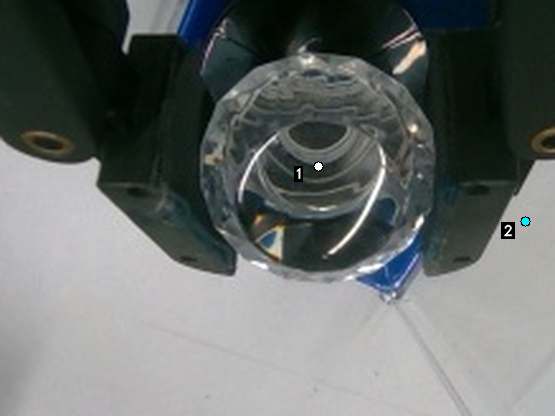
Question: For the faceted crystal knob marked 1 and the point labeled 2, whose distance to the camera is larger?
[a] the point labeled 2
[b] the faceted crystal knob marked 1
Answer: [a] the point labeled 2

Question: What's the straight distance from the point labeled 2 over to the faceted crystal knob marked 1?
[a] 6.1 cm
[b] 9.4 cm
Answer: [b] 9.4 cm

